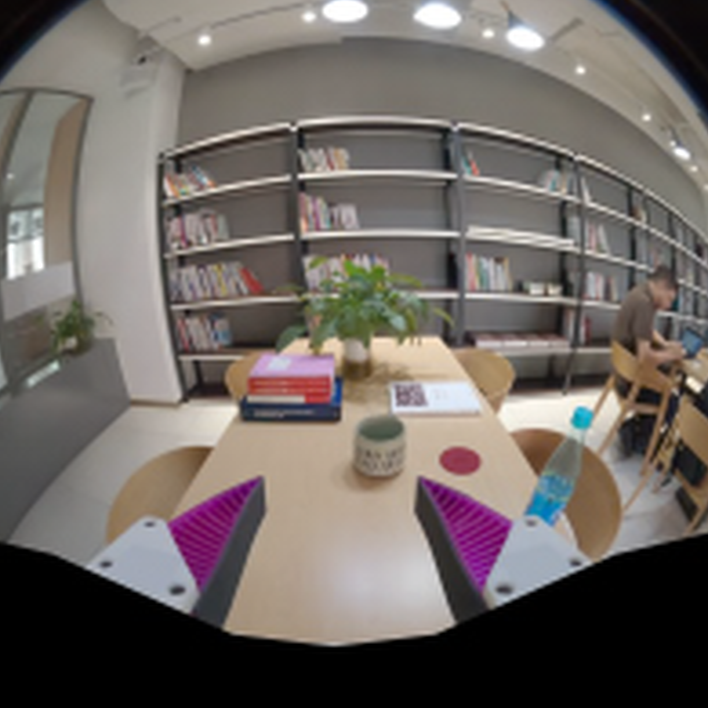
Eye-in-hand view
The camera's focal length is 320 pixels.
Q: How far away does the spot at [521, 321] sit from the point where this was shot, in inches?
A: It's 96.0 inches away.
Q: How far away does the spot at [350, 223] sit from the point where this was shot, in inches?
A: It's 81.5 inches away.
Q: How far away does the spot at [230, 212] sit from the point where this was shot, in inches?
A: It's 85.3 inches away.
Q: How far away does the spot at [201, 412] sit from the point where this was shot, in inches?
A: It's 89.9 inches away.
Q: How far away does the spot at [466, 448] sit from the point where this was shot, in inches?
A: It's 25.2 inches away.
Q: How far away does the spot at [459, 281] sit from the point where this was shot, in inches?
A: It's 80.8 inches away.
